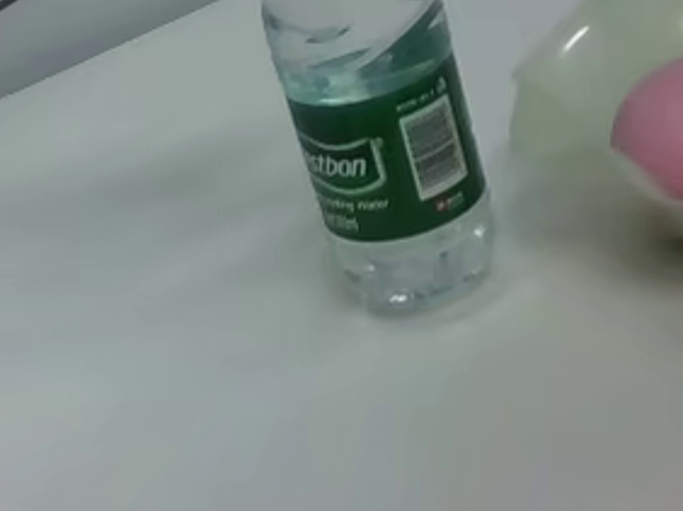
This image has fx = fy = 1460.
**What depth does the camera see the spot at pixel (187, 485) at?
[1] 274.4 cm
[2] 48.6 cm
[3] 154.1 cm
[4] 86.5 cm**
2

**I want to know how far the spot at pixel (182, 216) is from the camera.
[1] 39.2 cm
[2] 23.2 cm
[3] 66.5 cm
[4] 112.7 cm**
3

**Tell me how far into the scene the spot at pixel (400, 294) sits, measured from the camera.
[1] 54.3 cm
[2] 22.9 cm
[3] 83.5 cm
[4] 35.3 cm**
1

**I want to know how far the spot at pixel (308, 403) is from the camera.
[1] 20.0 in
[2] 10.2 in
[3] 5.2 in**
1

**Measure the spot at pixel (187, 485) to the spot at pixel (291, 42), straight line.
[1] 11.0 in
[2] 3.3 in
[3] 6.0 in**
3

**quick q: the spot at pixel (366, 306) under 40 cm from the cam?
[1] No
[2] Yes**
1

